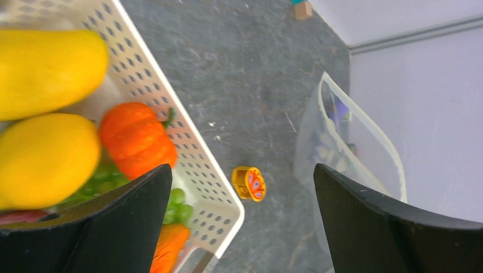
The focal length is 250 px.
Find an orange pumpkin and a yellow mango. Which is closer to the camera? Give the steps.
Orange pumpkin: pixel (136, 139), depth ≈ 21.4 cm
Yellow mango: pixel (45, 68), depth ≈ 18.4 cm
Depths: 18.4 < 21.4
Closer: yellow mango
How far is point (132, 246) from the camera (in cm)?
9.7
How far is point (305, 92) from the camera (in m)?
0.60
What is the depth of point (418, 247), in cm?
5.9
